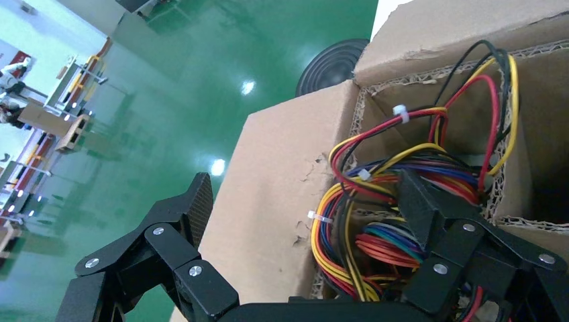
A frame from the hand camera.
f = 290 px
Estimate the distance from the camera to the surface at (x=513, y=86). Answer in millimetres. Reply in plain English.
Approximately 142 mm.
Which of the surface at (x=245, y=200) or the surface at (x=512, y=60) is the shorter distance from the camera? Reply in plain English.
The surface at (x=512, y=60) is nearer.
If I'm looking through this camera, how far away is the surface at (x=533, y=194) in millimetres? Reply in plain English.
Around 261 mm.
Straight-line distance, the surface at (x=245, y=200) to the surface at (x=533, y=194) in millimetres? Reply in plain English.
Roughly 257 mm.
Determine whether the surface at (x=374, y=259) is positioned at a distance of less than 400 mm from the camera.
yes
